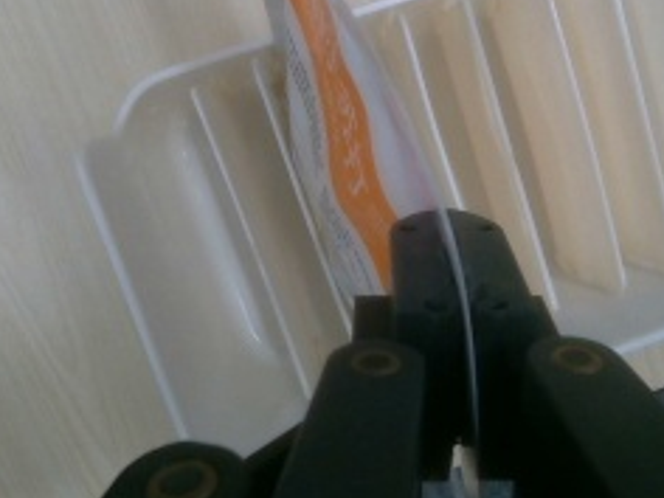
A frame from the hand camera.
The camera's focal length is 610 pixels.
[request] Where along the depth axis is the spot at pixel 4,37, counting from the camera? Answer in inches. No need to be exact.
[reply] Close to 11 inches.
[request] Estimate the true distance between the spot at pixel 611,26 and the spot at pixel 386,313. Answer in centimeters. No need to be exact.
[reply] About 21 centimeters, straight-line.
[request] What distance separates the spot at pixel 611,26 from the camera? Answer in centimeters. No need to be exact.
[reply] Around 24 centimeters.
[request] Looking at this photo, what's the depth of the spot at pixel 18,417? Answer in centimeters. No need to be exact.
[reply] That's 30 centimeters.
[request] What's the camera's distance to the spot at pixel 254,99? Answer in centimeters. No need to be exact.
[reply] The spot at pixel 254,99 sits about 27 centimeters away.
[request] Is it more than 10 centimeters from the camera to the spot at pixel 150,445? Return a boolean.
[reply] true
